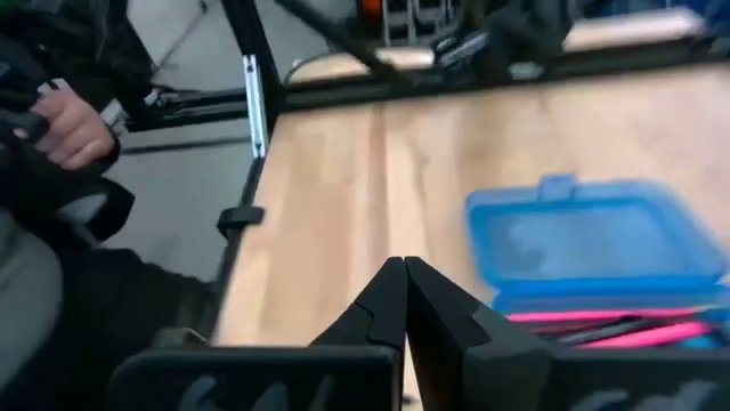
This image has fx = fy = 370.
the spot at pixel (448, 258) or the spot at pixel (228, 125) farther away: spot at pixel (228, 125)
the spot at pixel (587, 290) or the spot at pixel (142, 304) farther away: spot at pixel (142, 304)
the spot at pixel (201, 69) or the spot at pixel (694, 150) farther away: spot at pixel (201, 69)
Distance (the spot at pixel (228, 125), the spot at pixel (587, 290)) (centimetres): 58.3
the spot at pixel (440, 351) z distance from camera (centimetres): 6.9
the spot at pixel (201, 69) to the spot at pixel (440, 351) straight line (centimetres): 287.0
